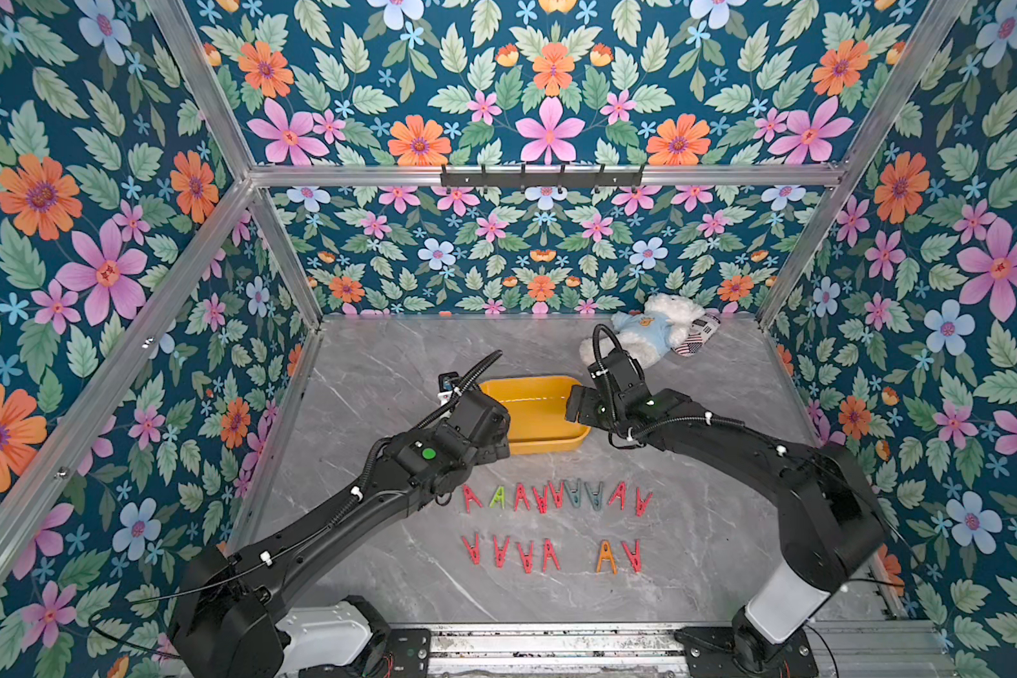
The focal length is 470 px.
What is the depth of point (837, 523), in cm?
46.7
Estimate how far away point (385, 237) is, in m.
1.082
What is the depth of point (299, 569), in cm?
43.5
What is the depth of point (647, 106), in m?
0.865
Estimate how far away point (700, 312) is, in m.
1.111
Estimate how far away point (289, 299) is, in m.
1.169
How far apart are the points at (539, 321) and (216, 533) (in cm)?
83.1
